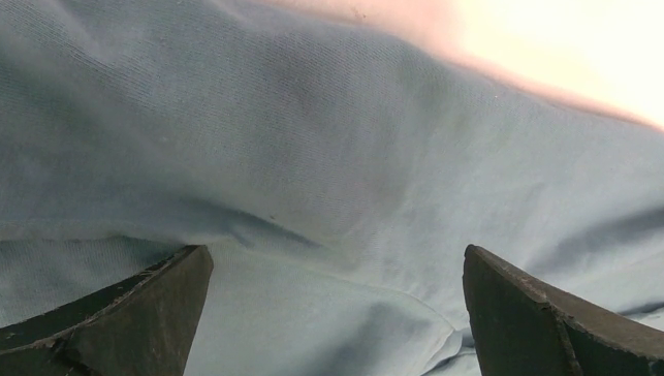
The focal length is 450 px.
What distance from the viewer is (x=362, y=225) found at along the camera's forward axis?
176 millimetres

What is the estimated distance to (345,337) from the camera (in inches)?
7.97

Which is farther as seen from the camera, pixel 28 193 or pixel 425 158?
pixel 425 158

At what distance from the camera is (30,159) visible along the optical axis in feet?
0.397

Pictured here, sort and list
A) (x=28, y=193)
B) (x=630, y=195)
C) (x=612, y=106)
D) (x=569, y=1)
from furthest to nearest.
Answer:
(x=630, y=195), (x=612, y=106), (x=569, y=1), (x=28, y=193)

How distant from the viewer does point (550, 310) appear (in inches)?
3.49

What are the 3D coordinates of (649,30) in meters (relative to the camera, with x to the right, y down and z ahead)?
(0.153, -0.076, 0.214)

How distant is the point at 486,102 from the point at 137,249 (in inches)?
5.51

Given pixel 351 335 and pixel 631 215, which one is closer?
pixel 351 335

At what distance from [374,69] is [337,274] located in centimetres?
8.2

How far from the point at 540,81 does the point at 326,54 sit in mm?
105

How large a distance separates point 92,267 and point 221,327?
0.177 feet

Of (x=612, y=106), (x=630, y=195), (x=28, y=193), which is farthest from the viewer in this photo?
(x=630, y=195)

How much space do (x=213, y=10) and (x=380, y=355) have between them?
161mm

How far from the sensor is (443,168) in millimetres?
184

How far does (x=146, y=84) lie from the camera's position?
0.402ft

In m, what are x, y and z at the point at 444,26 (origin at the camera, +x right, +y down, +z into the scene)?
(0.041, -0.058, 0.162)

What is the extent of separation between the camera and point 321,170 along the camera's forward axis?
160 mm

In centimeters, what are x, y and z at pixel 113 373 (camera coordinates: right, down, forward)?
(-4.3, 3.6, 8.5)

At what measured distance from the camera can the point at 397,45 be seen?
15.5 cm

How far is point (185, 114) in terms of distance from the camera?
0.134 metres

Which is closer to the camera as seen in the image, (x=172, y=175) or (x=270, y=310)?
(x=172, y=175)

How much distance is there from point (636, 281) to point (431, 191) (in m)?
0.231
